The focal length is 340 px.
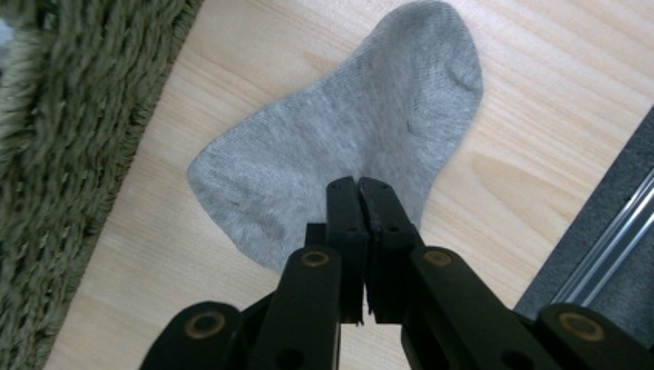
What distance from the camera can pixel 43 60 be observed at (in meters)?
0.08

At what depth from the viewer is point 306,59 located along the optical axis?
0.477 feet

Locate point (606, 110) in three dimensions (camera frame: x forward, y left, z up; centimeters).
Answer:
(14.8, -12.5, 3.3)

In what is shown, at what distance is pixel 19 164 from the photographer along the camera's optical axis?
0.286 feet

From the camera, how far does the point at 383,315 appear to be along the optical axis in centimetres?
8.4

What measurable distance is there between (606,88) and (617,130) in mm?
20

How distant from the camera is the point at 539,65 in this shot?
145 millimetres

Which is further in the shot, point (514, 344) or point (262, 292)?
point (262, 292)

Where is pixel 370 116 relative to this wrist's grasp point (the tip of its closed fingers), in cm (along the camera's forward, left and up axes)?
(2.7, -1.0, 3.5)

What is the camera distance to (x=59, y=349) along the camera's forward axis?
0.17 meters

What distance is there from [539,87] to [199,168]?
15.5 cm

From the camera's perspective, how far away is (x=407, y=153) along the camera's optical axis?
0.485ft

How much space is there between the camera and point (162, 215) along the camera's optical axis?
0.16 metres

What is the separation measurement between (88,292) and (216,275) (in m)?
0.07

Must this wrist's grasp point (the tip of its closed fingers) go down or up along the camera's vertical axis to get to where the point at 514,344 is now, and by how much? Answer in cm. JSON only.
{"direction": "down", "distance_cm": 1.7}

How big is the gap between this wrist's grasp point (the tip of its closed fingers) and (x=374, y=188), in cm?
0.9

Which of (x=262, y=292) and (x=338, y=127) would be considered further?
(x=262, y=292)

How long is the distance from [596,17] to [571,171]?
0.07 m

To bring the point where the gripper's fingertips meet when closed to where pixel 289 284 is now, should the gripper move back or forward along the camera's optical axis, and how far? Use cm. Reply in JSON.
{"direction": "back", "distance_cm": 4.8}

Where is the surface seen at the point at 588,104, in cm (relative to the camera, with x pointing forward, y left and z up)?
(14.7, -11.6, 3.6)

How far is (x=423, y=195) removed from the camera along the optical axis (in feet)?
0.50

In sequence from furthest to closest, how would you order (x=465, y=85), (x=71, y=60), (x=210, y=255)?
(x=210, y=255) > (x=465, y=85) > (x=71, y=60)

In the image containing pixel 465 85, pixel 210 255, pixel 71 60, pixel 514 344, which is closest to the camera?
pixel 514 344

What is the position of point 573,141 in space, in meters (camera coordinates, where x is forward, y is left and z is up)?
(0.150, -0.111, 0.020)

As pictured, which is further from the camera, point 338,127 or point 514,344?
point 338,127

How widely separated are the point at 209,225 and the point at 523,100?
6.07 inches

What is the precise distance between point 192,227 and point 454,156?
0.412 ft
